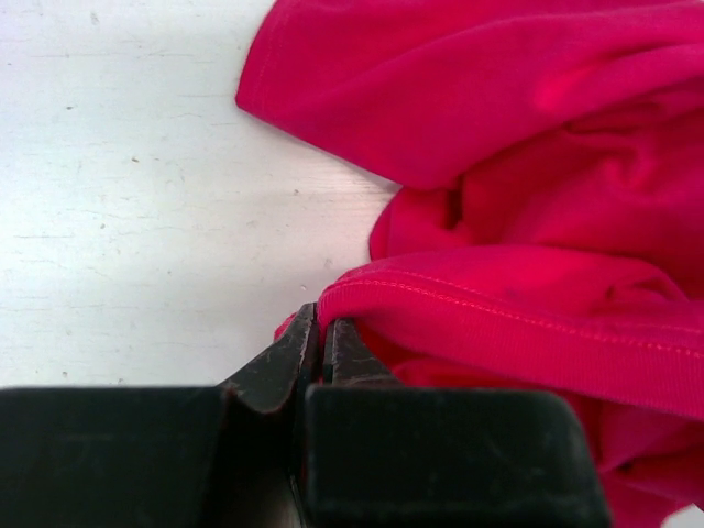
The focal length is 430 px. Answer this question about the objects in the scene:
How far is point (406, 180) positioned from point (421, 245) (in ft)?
0.12

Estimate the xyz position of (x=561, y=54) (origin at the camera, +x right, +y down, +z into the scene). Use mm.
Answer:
(75, -73, 147)

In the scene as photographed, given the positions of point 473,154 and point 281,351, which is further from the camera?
point 473,154

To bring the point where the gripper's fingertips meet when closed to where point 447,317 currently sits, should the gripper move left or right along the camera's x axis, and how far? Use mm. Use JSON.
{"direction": "right", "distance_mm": 35}

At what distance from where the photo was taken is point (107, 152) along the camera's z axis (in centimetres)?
24.9

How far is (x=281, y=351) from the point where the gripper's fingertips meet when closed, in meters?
0.05

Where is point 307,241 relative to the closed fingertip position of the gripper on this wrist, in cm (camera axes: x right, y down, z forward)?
(-1.6, -3.2, 10.4)

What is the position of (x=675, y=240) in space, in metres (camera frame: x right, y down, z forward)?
(0.126, -0.011, 0.162)

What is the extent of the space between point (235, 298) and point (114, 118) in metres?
0.13

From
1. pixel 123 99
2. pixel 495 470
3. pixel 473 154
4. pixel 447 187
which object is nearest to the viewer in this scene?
pixel 495 470

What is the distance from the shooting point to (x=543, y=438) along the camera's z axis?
0.106 feet

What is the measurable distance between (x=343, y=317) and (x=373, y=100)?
117 millimetres

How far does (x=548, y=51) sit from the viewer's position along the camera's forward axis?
15.0 centimetres

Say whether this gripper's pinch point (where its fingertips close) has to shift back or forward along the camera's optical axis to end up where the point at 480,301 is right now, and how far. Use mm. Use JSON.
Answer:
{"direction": "back", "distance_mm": 23}

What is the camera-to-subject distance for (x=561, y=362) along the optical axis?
128mm

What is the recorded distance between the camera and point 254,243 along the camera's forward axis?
0.25 m

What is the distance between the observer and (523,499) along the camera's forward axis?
0.098 ft

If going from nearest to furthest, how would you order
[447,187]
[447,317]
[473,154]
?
[447,317] < [473,154] < [447,187]

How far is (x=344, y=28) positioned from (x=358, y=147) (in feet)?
0.19

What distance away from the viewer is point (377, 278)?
0.13 metres

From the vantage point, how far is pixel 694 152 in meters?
0.15

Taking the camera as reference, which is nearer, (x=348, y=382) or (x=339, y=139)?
(x=348, y=382)

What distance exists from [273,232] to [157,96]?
4.04 inches

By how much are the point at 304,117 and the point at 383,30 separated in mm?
55

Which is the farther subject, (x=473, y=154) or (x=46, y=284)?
(x=46, y=284)

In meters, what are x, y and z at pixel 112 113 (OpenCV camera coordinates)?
(-0.134, -0.089, 0.247)

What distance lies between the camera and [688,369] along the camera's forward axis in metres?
0.12
